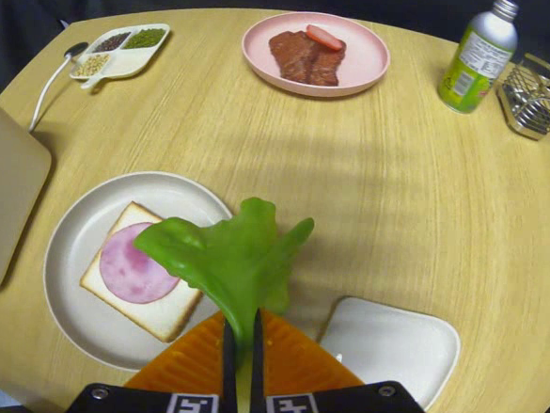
Answer this for the image: the table at pixel [434, 197] closer to the camera than the ham slice at pixel [133, 270]?
Answer:
Nope
Find the distance between the plate at pixel [86, 233] and the camera.
Answer:
27.0 cm.
Figure out the depth difference between point [226, 51] and the closer point [23, 205]
Answer:
Around 14.1 cm deeper.
